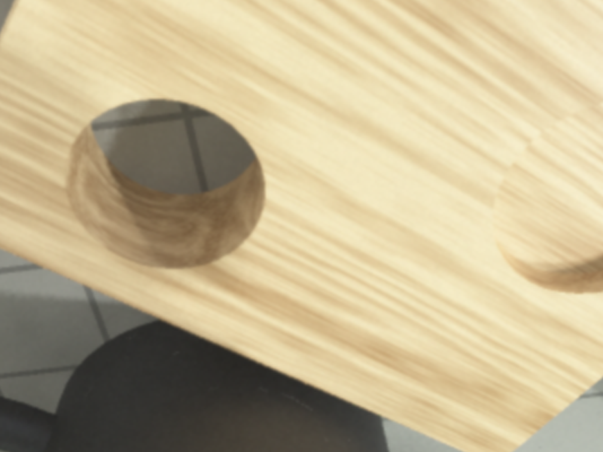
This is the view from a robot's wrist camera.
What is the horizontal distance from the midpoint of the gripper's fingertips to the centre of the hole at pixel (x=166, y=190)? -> about 2.1in
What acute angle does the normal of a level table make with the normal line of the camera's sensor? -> about 35 degrees
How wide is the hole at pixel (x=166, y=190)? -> about 1.1in
